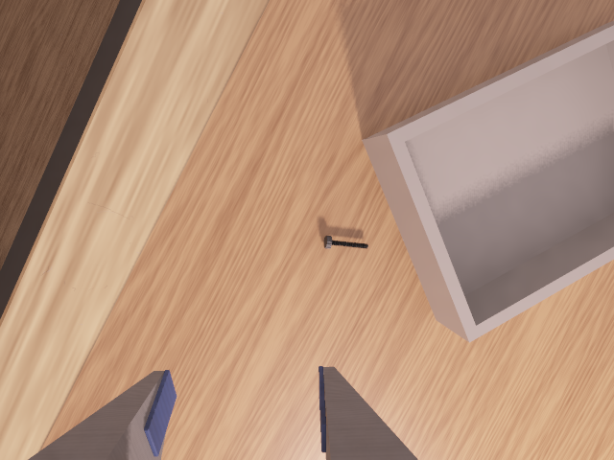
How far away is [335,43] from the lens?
0.21 m

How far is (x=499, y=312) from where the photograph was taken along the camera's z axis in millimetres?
215

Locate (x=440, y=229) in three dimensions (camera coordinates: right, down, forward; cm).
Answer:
(7.9, 0.0, 23.5)

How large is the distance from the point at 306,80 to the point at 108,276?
14.4 centimetres

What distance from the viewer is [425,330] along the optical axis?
0.806ft

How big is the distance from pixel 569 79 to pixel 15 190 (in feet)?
3.05

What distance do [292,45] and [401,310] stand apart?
16.1 cm

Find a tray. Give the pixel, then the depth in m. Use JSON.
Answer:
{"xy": [507, 185], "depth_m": 0.241}

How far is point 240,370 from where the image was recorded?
0.22 metres

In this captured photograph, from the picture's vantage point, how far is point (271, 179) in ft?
0.70

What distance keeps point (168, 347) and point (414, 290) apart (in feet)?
0.47

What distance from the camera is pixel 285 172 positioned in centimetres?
21.4

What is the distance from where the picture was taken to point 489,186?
0.781ft

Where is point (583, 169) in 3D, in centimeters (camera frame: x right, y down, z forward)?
(17.4, -3.8, 25.1)

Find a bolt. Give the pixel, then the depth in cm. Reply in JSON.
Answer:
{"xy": [331, 242], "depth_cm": 21.8}

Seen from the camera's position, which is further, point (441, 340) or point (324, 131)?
point (441, 340)

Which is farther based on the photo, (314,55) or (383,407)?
(383,407)

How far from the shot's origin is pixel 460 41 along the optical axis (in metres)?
0.23
